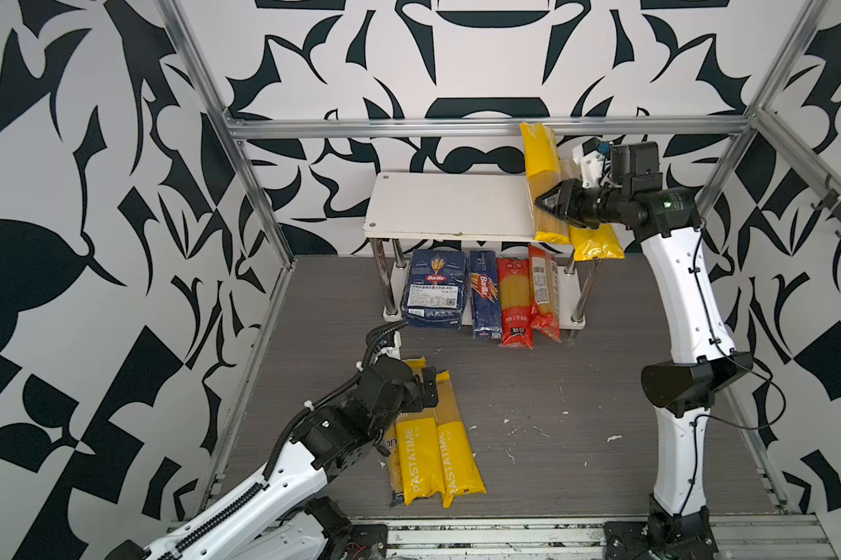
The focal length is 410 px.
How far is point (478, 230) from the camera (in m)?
0.80
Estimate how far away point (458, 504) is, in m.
0.80
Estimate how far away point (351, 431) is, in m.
0.53
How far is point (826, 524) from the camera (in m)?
0.77
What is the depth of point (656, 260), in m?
0.57
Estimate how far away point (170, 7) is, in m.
0.76
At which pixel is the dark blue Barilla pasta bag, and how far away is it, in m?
(434, 280), 0.997 m
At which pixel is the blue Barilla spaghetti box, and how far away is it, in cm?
(484, 269), 106.6 cm
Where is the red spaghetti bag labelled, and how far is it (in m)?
(543, 271), 1.052 m
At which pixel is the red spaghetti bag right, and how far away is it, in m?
(515, 299), 1.016 m
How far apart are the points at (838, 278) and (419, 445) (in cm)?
84.2
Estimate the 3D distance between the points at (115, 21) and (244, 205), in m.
0.45
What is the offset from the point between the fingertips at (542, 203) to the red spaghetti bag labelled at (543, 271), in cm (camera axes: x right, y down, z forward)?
5.2, 11.4, 26.6
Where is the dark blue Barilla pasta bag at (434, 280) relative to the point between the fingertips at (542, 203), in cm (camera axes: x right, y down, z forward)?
-22.4, 13.7, 21.0
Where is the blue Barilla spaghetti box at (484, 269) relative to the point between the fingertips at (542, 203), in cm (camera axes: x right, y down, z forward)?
-10.0, 10.6, 27.9
